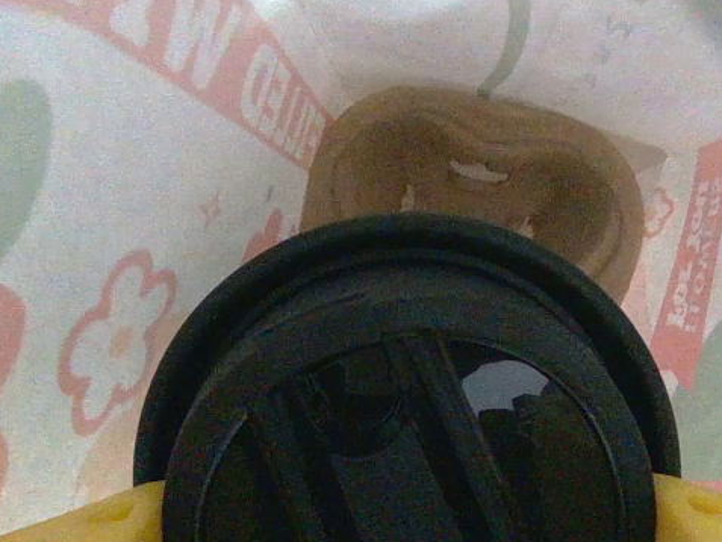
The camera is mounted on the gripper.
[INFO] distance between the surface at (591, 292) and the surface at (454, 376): 1.1 inches.
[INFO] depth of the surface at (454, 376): 3.1 inches.
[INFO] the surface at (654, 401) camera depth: 3.5 inches.
